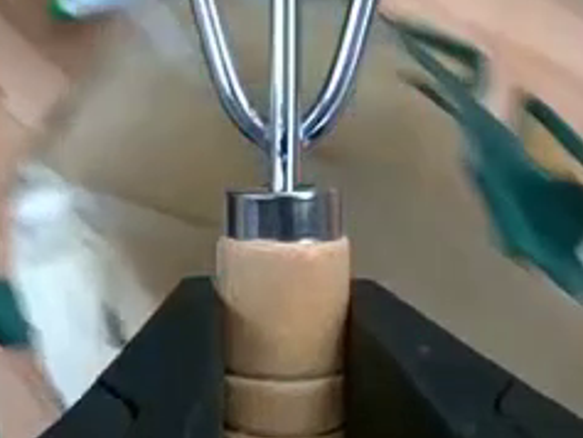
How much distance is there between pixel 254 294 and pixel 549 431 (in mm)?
40

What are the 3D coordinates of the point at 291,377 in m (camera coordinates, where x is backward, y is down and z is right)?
(-0.098, 0.019, 0.000)

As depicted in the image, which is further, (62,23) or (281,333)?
(62,23)

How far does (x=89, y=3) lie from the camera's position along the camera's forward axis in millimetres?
438

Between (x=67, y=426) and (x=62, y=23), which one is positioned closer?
(x=67, y=426)

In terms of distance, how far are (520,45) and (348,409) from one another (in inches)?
11.00

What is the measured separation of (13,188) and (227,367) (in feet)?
1.247

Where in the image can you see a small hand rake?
[284, 23]

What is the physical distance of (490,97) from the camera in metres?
0.342

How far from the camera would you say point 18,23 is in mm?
481

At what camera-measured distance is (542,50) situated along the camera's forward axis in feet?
1.108

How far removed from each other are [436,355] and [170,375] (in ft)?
0.088

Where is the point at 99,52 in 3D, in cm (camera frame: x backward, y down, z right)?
(-44.4, -9.5, -11.0)

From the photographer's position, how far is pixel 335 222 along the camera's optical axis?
102mm

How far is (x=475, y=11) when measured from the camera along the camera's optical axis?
1.161 ft

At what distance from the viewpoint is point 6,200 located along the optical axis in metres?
0.447

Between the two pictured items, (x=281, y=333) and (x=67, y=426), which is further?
(x=281, y=333)

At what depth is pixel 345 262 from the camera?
4.00 inches
